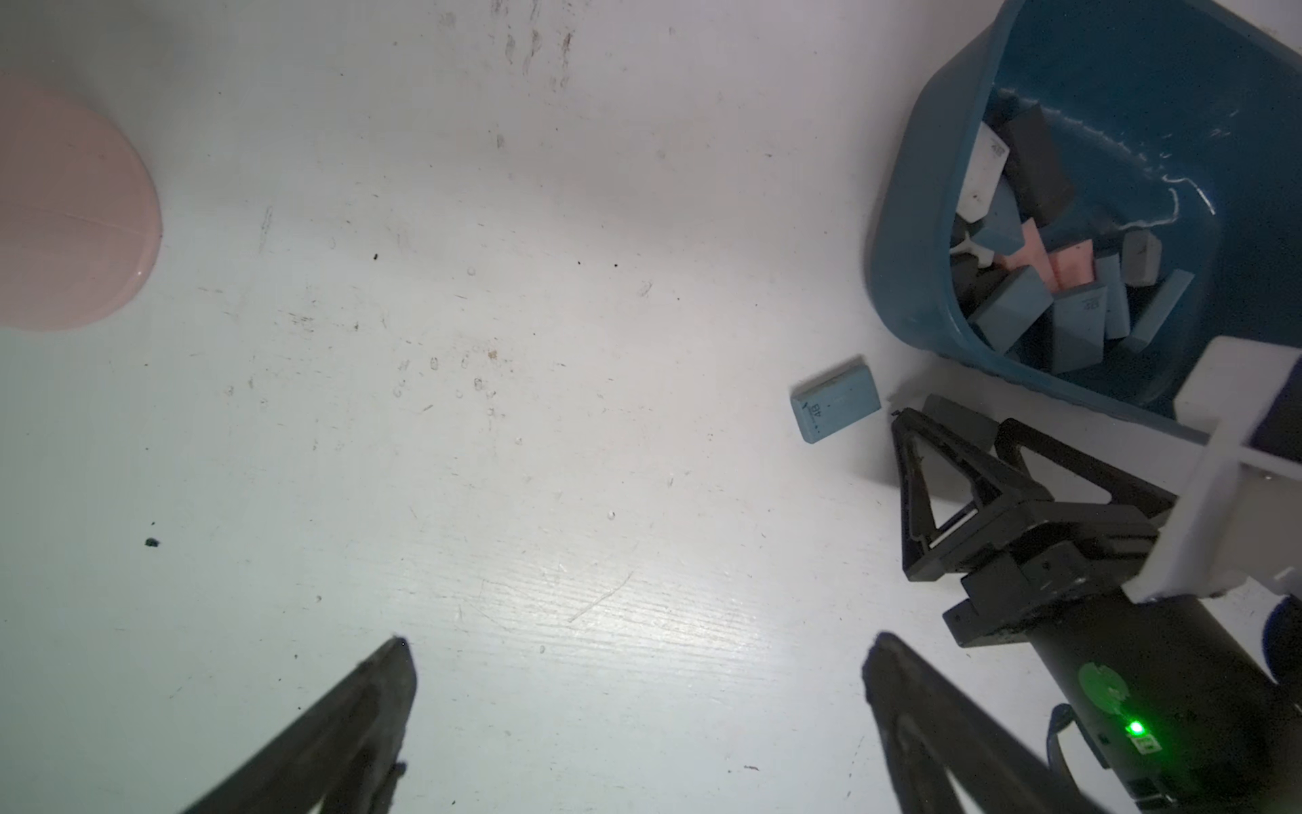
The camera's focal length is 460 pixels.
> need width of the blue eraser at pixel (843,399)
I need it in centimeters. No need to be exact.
3 cm.
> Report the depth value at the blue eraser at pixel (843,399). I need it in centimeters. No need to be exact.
25 cm.
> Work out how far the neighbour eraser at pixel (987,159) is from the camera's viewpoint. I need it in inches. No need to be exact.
9 in.
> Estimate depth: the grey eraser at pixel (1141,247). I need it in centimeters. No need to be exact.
25 cm.
